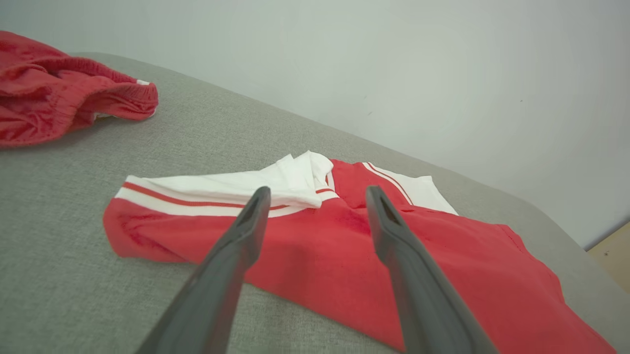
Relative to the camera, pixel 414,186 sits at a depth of 33 centimeters.
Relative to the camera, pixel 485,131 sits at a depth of 69 centimeters.
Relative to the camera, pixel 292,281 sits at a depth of 16 centimeters.
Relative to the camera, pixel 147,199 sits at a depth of 15 centimeters.
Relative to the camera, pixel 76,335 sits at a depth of 11 centimeters.
